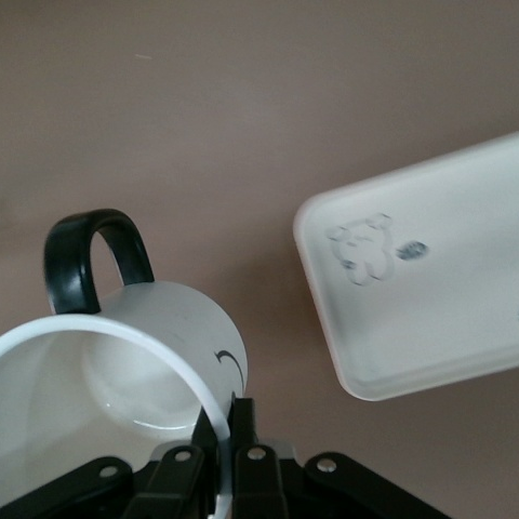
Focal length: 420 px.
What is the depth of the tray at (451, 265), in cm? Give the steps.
True size ≈ 22.4 cm
Opposite edges: (441, 157), (507, 367)
Apparent size = sqrt((507 - 441)^2 + (367 - 157)^2) = 220 px
Depth = focal length * true size / apparent size = 420 * 22.4 / 220 = 42.8 cm
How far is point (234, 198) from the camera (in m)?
0.41
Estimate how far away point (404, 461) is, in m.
0.45
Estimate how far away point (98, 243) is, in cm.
42.7
